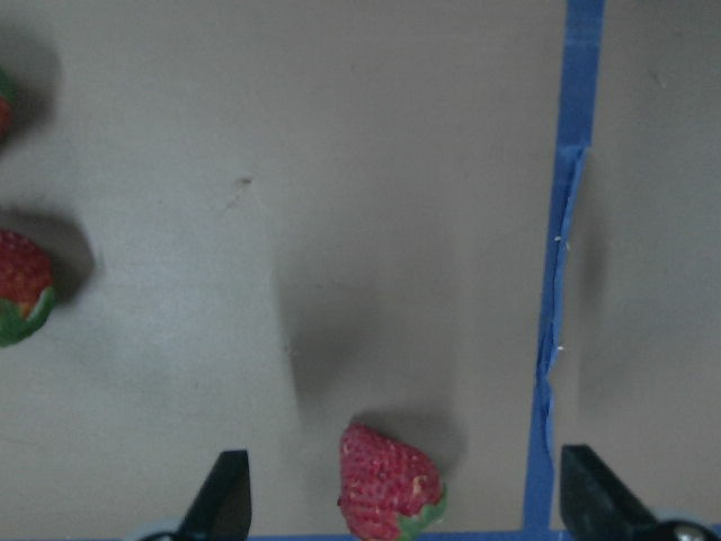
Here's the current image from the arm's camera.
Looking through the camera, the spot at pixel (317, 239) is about 0.15m away.
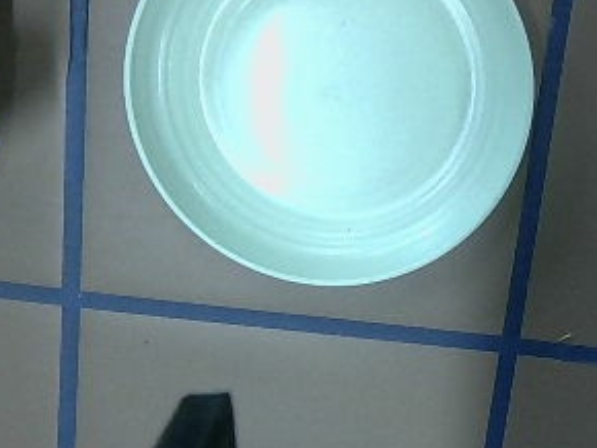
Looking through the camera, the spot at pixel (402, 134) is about 0.48m away.
